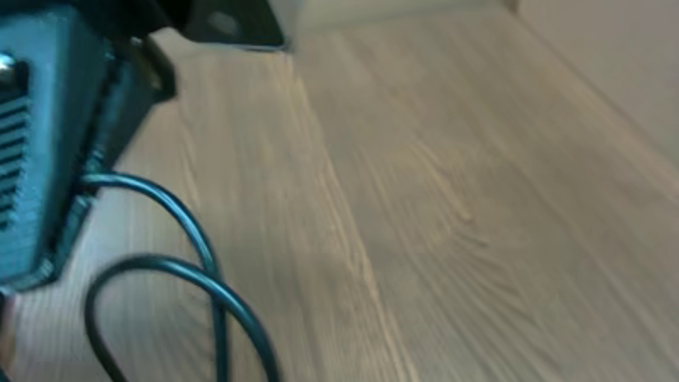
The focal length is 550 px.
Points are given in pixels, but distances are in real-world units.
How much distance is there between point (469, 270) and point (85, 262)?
399 mm

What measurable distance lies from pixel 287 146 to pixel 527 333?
0.367 meters

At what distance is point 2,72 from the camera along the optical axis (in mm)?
161

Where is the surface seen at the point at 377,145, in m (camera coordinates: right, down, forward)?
(0.048, -0.056, 0.693)

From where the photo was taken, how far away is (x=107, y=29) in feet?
0.575

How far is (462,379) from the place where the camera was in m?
0.454

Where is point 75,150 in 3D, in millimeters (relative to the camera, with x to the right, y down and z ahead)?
(-78, -12, 163)

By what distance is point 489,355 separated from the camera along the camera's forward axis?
18.48 inches

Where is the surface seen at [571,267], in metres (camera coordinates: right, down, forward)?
(0.227, 0.075, 0.535)

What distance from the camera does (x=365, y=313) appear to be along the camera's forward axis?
50.8 cm

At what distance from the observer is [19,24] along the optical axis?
0.163m

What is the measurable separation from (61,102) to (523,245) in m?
0.489

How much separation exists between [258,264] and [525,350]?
26.8cm

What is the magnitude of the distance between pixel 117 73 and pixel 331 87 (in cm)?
63.0

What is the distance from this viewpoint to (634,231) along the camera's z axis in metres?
0.564

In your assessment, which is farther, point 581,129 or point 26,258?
point 581,129

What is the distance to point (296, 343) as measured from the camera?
48.9cm

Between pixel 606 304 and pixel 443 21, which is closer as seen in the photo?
pixel 606 304

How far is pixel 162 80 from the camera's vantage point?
0.223m

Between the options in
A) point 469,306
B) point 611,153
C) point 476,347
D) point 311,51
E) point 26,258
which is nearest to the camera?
point 26,258

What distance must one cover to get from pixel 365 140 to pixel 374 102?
0.084 metres

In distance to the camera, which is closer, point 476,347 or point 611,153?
point 476,347

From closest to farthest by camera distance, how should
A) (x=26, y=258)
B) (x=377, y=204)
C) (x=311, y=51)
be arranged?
(x=26, y=258) < (x=377, y=204) < (x=311, y=51)
